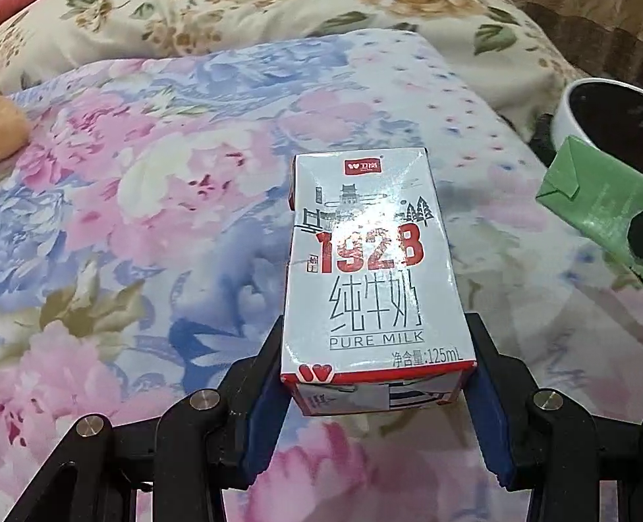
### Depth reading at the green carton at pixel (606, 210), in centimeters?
12.5

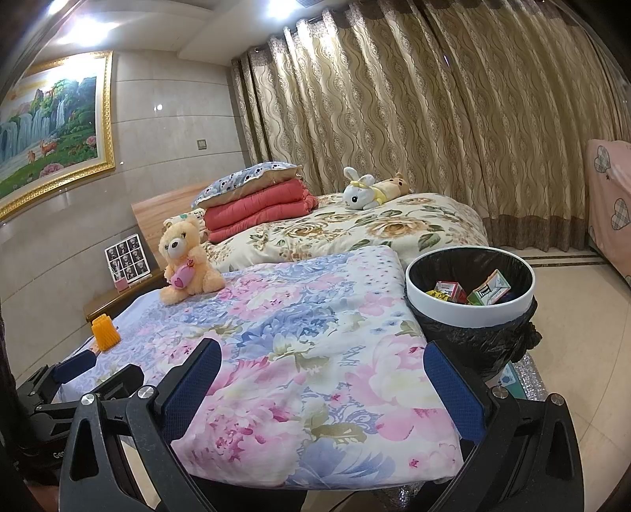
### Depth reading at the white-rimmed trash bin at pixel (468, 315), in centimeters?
22.8

